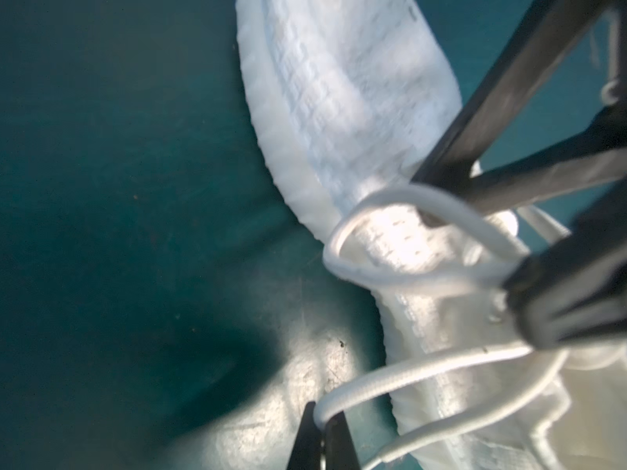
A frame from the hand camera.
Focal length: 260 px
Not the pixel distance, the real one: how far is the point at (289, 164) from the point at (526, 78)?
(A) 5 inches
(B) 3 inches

(B) 3 inches

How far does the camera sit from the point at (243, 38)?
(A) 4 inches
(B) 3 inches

(A) 4 inches

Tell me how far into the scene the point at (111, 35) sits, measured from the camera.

4 inches

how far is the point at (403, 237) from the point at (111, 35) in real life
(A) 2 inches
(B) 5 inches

(B) 5 inches

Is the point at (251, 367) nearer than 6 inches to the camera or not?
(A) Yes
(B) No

(A) Yes

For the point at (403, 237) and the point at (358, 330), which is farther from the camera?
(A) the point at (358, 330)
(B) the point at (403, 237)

(A) the point at (358, 330)

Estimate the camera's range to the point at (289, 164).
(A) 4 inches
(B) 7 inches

(A) 4 inches

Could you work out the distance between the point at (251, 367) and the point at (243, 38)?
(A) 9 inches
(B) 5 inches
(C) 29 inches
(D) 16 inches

(B) 5 inches

